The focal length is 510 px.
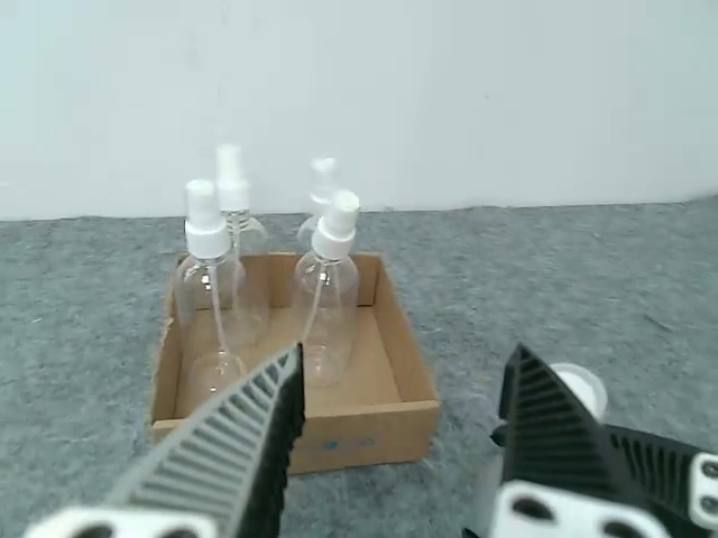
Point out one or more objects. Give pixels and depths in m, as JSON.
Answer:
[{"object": "white wall", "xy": [449, 91], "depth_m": 0.515}]

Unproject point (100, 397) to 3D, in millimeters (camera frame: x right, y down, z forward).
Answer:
(-167, 82, 330)

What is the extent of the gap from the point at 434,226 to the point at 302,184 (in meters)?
0.153

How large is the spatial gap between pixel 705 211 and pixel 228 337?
2.152 feet

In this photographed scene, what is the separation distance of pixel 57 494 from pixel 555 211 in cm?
57.3

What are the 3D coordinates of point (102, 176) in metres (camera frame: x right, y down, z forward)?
(-0.239, -0.088, 0.477)

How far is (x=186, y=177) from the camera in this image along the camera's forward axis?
49.8 centimetres

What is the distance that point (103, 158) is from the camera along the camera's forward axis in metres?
0.467

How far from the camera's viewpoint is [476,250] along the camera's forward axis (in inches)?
20.88

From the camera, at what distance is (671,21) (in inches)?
20.71

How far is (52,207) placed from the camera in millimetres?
481

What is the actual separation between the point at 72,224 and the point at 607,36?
1.849 feet

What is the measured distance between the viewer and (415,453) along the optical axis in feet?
1.012

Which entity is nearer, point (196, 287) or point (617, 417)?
point (196, 287)

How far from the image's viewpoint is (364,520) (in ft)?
0.929

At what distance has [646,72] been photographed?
556 millimetres

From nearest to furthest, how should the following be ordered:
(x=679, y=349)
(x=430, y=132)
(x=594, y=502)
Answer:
(x=594, y=502) < (x=679, y=349) < (x=430, y=132)

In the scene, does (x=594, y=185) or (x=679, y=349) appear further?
(x=594, y=185)
